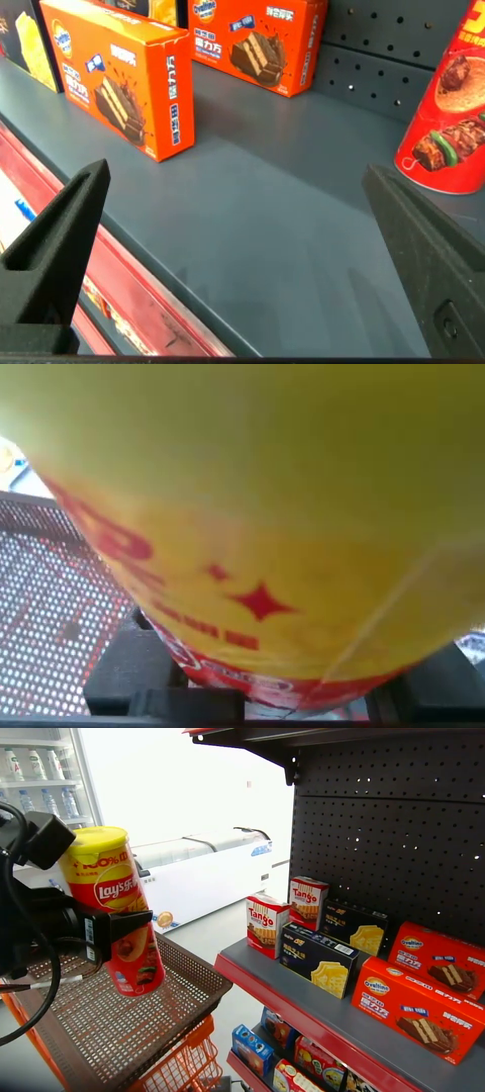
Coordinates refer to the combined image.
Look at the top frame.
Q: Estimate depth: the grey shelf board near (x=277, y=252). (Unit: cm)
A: 22.9 cm
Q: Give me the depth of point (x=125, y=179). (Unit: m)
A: 0.264 m
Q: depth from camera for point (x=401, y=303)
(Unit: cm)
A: 21.3 cm
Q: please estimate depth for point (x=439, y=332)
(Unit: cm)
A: 8.7 cm
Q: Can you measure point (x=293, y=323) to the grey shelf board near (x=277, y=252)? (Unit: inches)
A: 1.9 in
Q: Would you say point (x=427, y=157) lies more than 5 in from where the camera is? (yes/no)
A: yes
